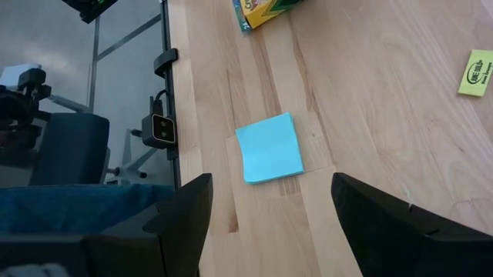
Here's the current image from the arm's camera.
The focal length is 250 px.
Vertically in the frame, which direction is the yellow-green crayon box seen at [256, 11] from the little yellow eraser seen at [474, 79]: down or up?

up

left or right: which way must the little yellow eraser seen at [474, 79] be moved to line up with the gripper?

left

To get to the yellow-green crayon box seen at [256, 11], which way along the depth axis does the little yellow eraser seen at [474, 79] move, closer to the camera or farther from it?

farther

